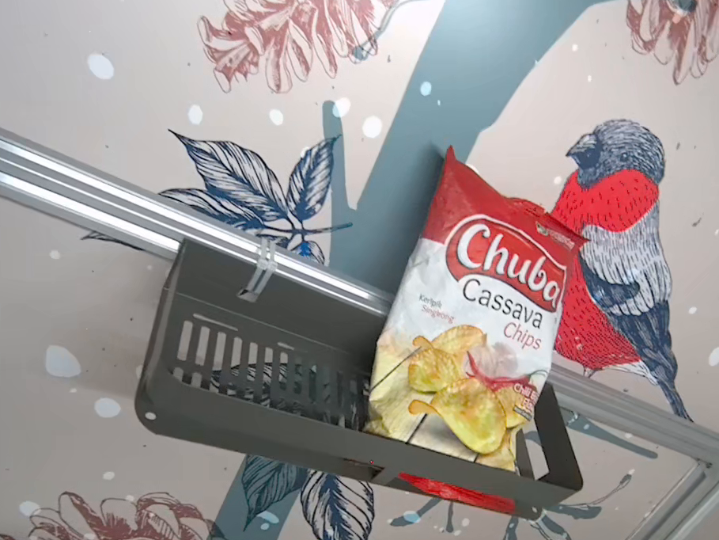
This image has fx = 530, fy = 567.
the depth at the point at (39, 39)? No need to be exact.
about 40cm
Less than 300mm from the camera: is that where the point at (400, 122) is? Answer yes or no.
no
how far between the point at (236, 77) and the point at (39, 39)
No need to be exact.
about 13cm
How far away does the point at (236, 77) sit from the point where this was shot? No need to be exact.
about 44cm
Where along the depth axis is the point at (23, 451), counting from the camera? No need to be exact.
about 52cm
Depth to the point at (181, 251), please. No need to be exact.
about 41cm
